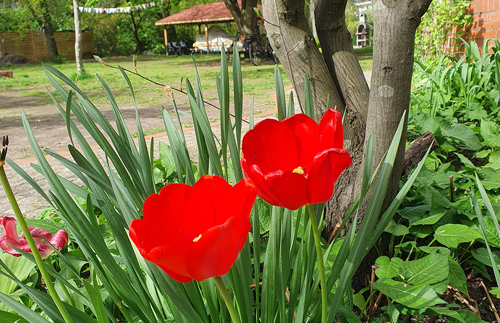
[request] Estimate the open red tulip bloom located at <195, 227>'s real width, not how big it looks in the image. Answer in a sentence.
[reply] The real-world width of the open red tulip bloom located at <195, 227> is close to 103 millimeters.
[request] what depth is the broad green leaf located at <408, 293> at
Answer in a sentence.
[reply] The distance between the lens and the broad green leaf located at <408, 293> is 549 millimeters.
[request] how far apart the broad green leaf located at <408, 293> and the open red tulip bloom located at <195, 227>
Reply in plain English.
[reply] Straight-line distance, the broad green leaf located at <408, 293> to the open red tulip bloom located at <195, 227>: 189 millimeters.
